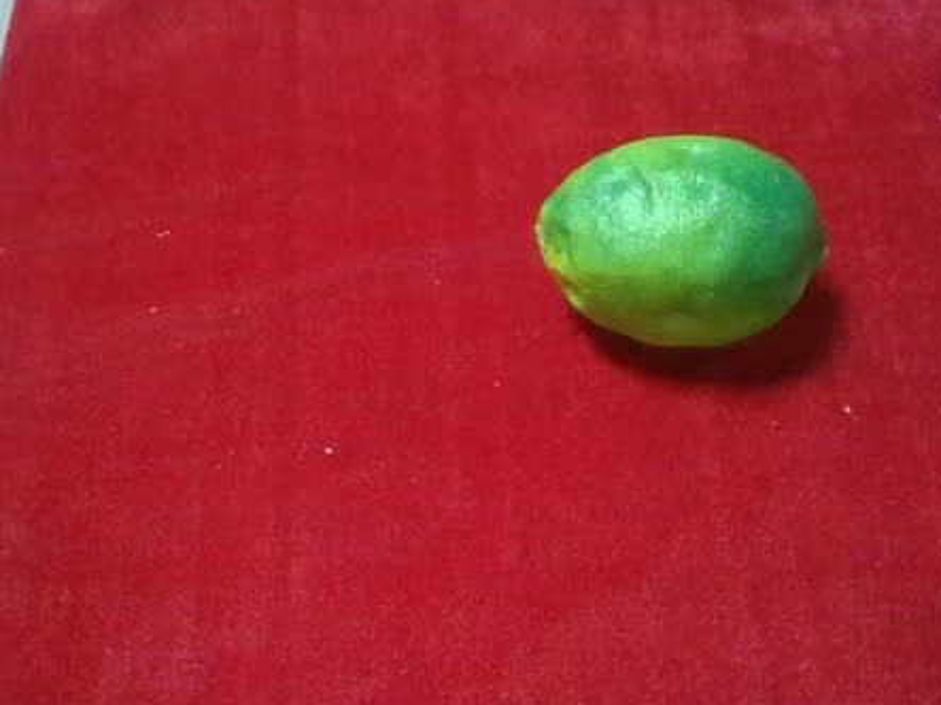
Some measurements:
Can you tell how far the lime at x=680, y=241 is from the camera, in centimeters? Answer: The camera is 35.7 centimeters from the lime at x=680, y=241.
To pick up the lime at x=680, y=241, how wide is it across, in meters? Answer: About 0.083 meters.
